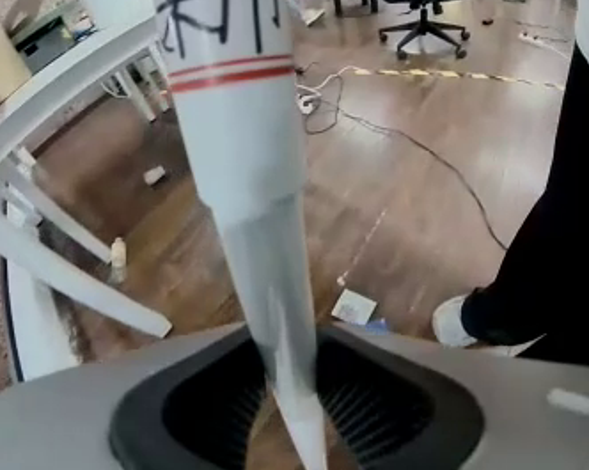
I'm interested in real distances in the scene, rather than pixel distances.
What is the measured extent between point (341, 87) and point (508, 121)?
899 mm

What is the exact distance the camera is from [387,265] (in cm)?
80.5

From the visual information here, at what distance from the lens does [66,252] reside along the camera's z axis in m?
1.185

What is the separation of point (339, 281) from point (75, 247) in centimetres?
134.0

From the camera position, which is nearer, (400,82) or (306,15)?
(400,82)

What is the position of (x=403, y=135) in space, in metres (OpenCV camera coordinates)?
(0.483, -0.423, 1.071)

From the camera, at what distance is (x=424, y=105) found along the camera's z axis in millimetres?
1146

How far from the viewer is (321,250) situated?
2.898 feet

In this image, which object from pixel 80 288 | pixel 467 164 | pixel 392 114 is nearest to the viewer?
pixel 80 288

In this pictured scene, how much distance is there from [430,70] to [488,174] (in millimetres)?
872

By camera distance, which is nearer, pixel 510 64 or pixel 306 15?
pixel 510 64

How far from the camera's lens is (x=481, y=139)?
95.7cm

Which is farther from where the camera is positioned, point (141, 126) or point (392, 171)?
point (141, 126)

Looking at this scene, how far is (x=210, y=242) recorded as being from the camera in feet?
3.306

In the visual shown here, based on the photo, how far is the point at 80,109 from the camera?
7.537 feet

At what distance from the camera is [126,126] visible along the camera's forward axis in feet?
6.001

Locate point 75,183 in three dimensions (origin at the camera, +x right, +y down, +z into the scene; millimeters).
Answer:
(-1566, -316, 1559)

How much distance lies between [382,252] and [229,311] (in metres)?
0.515

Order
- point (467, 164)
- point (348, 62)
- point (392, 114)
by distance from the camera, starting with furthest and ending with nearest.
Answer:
1. point (348, 62)
2. point (392, 114)
3. point (467, 164)

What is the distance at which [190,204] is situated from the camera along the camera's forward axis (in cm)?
114.4

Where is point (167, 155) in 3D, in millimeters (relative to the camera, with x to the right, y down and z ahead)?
(-745, -453, 1421)

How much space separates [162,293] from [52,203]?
54.0 centimetres

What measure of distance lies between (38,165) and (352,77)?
304.3cm
